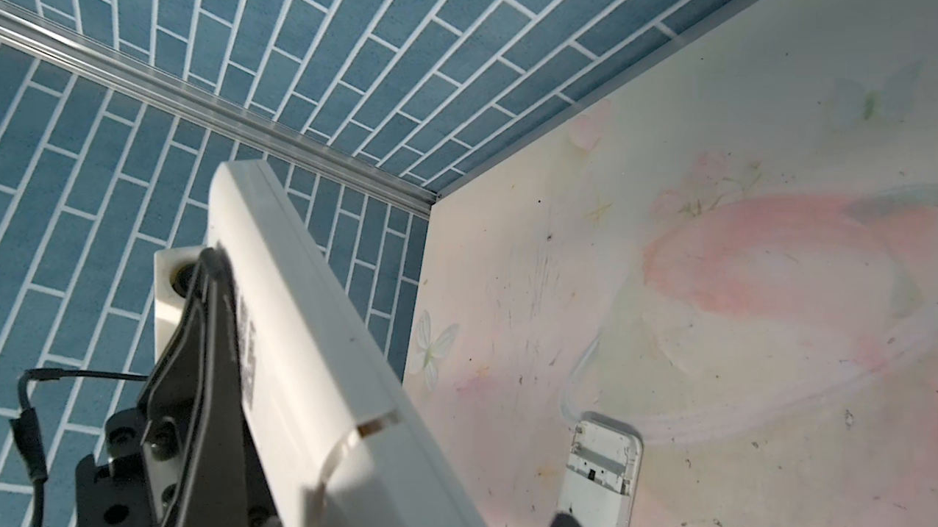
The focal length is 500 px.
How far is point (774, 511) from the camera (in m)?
0.269
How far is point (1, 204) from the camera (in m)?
0.564
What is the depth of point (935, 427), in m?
0.225
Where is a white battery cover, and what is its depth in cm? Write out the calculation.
Position in the image: (601, 475)
Edge pixels: (563, 481), (635, 495)
Apparent size = √((635 − 563)² + (495 − 481)²) = 73 px
True size ≈ 4.9 cm
Depth = focal length × true size ÷ apparent size = 500 × 4.9 ÷ 73 = 33.6 cm
